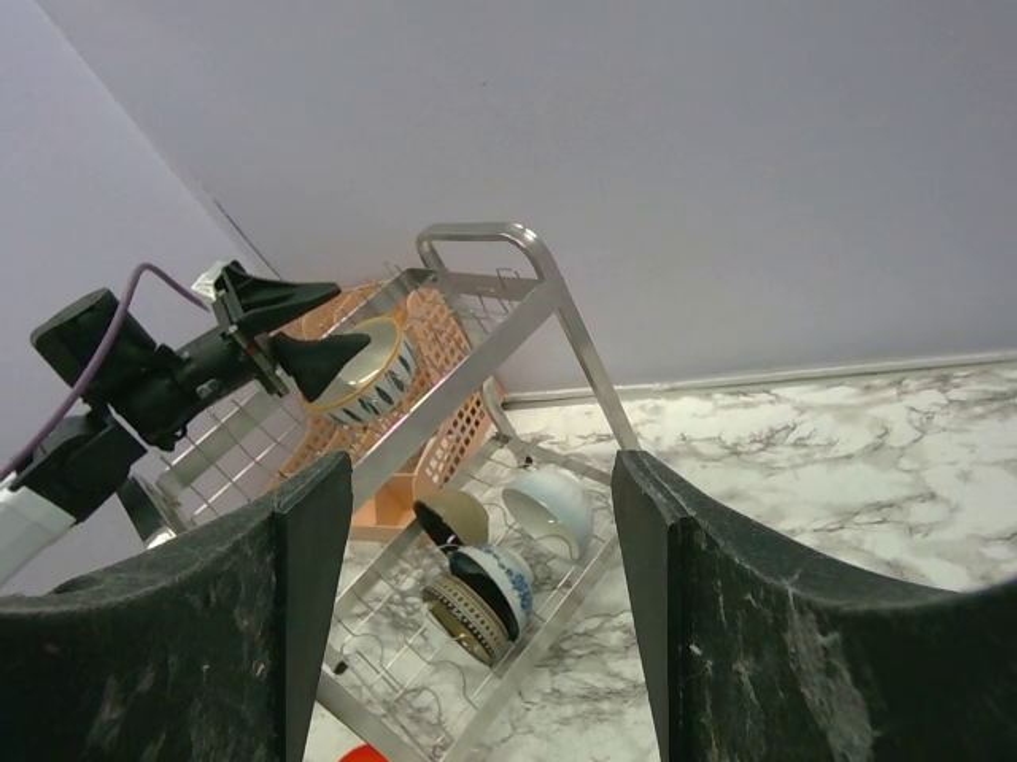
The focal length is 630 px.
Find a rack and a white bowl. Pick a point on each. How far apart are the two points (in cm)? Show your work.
Rack: pixel (401, 683), depth ≈ 76.1 cm
White bowl: pixel (499, 564), depth ≈ 66.5 cm
Offset in the image plane ≈ 21.3 cm
Depth offset = 76.1 - 66.5 = 9.6 cm
Total distance = √(offset in the image plane² + depth offset²) = √(21.3² + 9.6²) = 23.4 cm
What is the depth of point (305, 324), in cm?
105.3
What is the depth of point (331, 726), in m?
0.757
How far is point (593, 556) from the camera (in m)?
0.779
